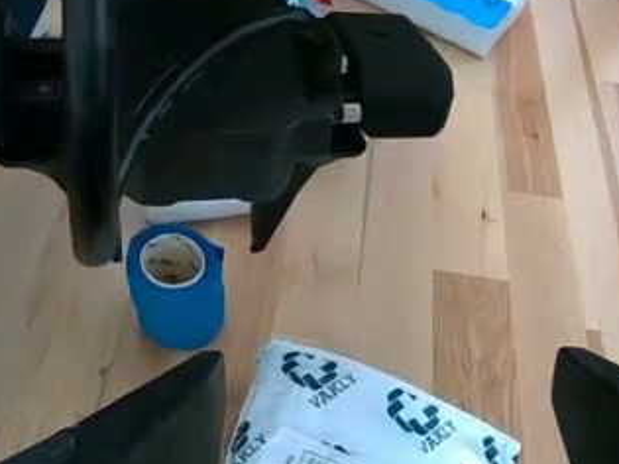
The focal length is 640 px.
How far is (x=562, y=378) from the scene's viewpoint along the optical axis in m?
0.101

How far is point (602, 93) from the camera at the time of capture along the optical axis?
1.626 feet

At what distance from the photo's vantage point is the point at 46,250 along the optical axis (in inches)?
13.94

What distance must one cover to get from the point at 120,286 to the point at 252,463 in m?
0.142

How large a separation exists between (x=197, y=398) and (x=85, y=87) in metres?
0.057

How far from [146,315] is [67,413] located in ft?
0.194

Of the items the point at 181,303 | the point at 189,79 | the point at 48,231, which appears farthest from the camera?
the point at 48,231

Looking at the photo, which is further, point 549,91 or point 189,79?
point 549,91

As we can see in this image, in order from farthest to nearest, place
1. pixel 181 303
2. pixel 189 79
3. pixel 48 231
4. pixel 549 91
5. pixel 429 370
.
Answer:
1. pixel 549 91
2. pixel 48 231
3. pixel 429 370
4. pixel 181 303
5. pixel 189 79

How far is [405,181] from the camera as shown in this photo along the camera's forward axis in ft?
1.358

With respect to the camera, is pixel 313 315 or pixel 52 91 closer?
pixel 52 91

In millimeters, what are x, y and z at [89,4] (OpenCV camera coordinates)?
(-36, -37, 108)

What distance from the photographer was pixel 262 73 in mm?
160

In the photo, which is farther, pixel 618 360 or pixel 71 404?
pixel 618 360

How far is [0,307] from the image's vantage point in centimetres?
33.0

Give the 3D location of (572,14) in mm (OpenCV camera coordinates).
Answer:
(233, -192, 562)

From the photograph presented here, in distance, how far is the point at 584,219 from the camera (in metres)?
0.410

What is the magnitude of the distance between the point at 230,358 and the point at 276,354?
0.055 m

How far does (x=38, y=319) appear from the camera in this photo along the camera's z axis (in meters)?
0.328

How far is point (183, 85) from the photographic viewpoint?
0.152 meters

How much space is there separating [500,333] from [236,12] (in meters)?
0.249

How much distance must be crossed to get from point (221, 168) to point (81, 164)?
0.058 m

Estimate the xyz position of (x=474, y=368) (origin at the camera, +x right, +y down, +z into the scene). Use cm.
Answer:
(8.9, 7.3, 33.4)
